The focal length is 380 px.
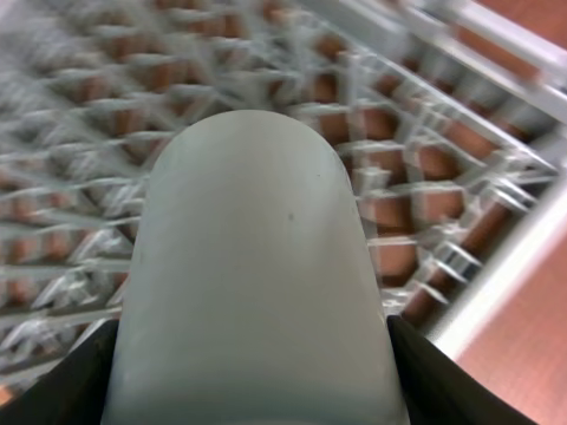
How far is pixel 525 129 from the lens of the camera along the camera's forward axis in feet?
0.899

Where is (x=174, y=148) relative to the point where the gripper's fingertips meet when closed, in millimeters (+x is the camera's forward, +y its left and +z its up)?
(13, 25, 53)

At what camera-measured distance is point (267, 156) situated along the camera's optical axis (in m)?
0.096

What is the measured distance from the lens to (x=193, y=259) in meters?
0.080

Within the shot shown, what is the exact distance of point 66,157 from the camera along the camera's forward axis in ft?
1.123

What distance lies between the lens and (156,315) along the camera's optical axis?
75mm

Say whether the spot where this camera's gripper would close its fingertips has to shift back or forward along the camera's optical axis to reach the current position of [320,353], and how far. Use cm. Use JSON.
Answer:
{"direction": "back", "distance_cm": 2.5}

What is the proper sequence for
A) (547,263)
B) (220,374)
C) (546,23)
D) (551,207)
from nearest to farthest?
(220,374), (551,207), (547,263), (546,23)

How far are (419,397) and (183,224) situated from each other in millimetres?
61

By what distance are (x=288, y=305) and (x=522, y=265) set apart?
254mm

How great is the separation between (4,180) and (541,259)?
1.533 ft

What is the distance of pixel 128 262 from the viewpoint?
32.2 centimetres

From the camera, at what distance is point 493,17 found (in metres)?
0.218

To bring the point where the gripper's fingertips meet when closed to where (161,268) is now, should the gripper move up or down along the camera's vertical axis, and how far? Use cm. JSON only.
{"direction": "up", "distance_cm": 2.2}

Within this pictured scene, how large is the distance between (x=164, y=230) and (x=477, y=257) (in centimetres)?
25.4

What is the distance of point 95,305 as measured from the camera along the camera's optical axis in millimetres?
317

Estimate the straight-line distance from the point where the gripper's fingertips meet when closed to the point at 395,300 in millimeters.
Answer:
213

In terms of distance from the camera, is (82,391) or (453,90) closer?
(82,391)

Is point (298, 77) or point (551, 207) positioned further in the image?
point (298, 77)

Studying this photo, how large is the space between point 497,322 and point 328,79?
0.227 m

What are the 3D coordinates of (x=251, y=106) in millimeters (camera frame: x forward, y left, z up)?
(322, 28, 89)

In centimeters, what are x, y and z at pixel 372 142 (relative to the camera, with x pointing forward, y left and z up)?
(30.4, -6.9, 5.5)

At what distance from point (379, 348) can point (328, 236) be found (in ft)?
0.085

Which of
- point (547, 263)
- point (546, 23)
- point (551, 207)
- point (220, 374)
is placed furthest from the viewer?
point (546, 23)

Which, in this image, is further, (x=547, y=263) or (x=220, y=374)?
(x=547, y=263)

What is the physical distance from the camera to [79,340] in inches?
12.53

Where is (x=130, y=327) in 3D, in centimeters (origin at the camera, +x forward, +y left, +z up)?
(7.8, 3.2, -2.4)
